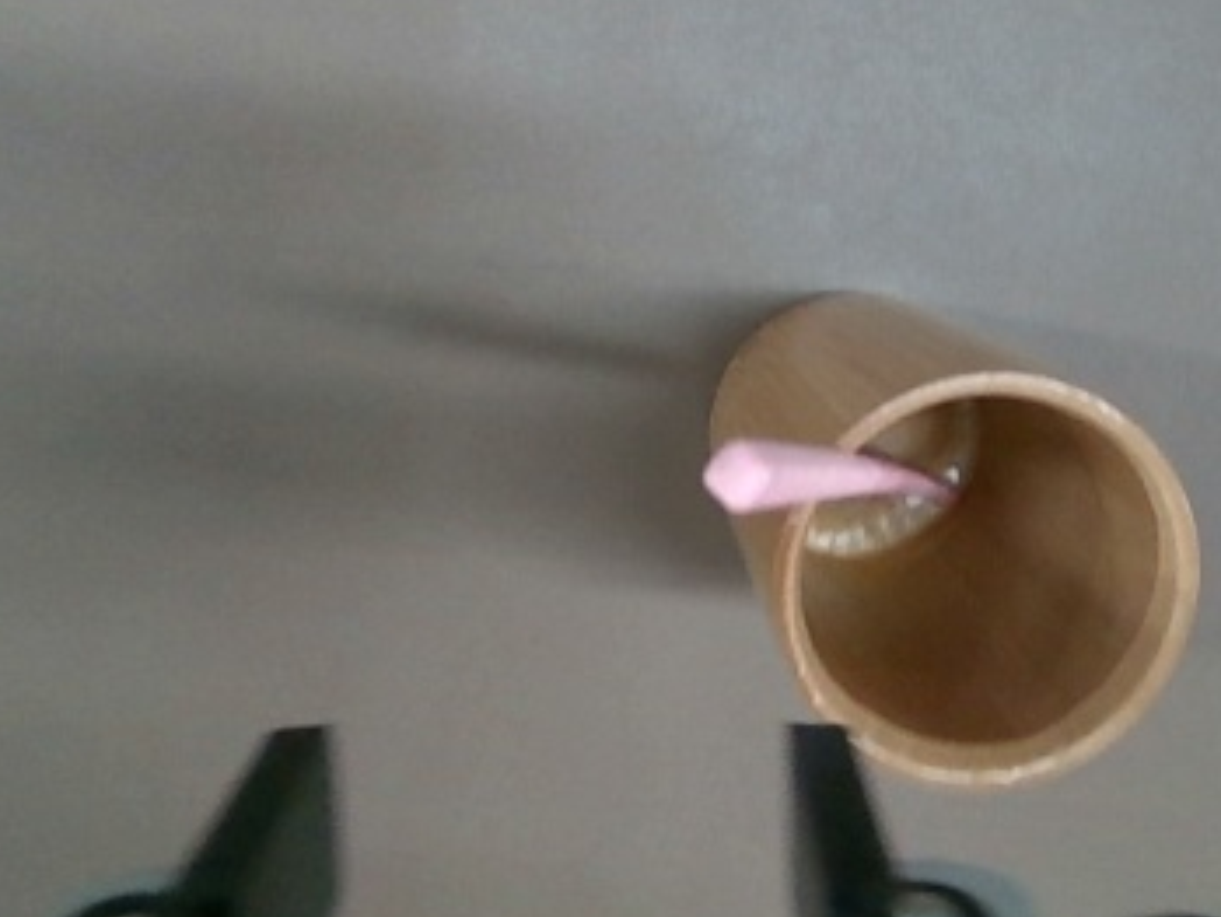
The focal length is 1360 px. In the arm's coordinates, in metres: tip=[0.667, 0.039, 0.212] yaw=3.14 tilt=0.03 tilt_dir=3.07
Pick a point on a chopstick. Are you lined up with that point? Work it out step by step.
Chopstick: at (809, 481)
Where the gripper would land: (576, 427)
Offset right in the picture ≈ 0.045 m
Offset up in the picture ≈ 0.014 m, after correcting for the viewing angle (in raw pixels, the point is below the landing spot)
Picture right, in the arm's axes = (cos(yaw), sin(yaw)) = (cos(3.14), sin(3.14)) = (-1.000, 0.002)
Picture up, in the arm's axes = (-sin(yaw), cos(yaw)) = (-0.002, -1.000)
Move = offset right * picture right + offset up * picture up = 0.045 * (-1.000, 0.002) + 0.014 * (-0.002, -1.000) = (-0.045, -0.014) m
New position = tip + move = (0.667, 0.039) + (-0.045, -0.014) = (0.622, 0.025) m
Length of the move = sqrt((-0.045)^2 + (-0.014)^2) = 0.047 m
Lined up (within 0.02 m)? 0.047 >= 0.02, so no
